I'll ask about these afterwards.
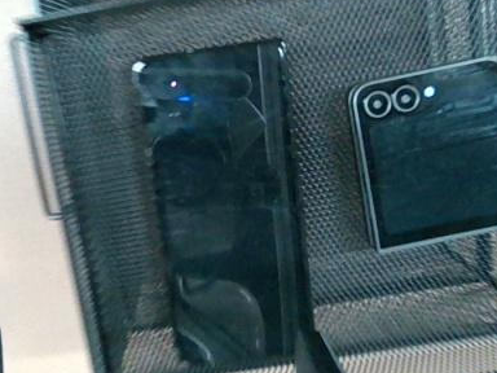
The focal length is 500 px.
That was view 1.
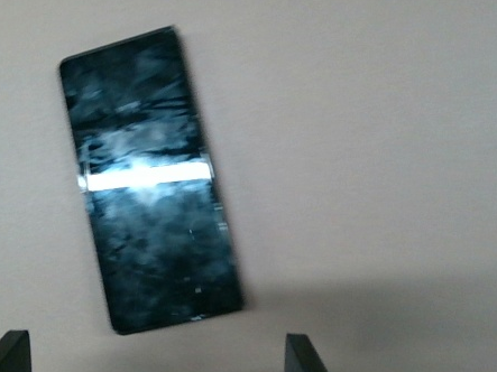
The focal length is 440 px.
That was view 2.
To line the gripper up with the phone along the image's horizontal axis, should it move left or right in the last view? left
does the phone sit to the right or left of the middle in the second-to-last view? right
